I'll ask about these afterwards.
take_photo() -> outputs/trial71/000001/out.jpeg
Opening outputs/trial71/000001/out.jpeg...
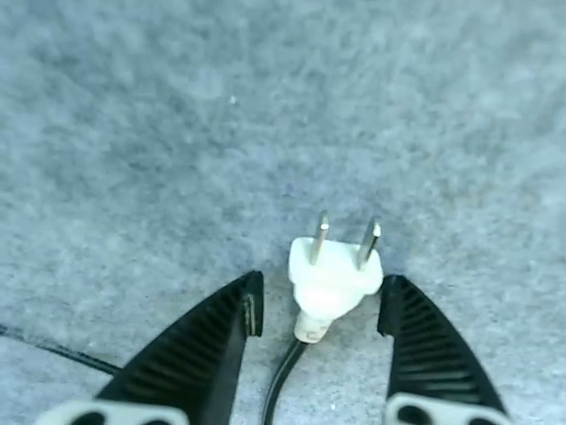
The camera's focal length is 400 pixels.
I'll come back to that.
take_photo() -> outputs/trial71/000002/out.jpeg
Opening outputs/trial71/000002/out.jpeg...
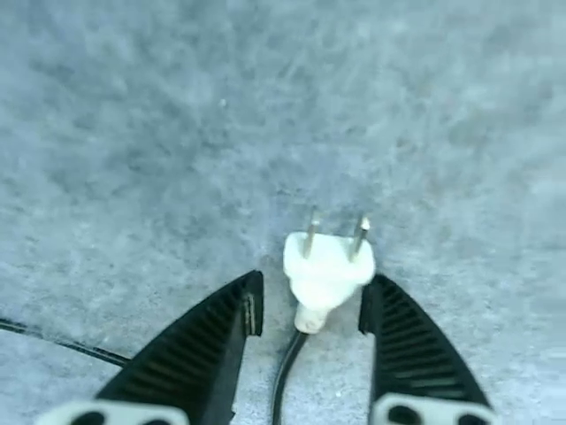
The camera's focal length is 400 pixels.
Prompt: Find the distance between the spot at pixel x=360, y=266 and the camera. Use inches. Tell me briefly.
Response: Looks like 4.2in.

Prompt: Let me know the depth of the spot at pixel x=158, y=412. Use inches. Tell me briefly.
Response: Roughly 3.0in from the viewpoint.

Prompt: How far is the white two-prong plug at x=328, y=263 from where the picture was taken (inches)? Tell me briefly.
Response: Looks like 4.1in.

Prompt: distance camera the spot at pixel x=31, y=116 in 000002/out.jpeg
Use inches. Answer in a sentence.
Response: I'd say 3.7in.

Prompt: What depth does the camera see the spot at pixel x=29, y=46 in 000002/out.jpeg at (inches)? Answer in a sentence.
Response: I'd say 3.3in.

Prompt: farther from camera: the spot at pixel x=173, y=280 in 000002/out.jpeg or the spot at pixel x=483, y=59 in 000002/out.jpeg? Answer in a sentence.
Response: I'd go with the spot at pixel x=173, y=280 in 000002/out.jpeg.

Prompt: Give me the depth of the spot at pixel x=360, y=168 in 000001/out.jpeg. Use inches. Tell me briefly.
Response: Estimated at 3.5in.

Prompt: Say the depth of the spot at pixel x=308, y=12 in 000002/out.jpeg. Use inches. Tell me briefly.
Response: 2.9in from the camera.

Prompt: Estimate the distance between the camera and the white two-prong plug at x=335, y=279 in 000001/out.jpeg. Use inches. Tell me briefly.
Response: Depth: 4.0in.

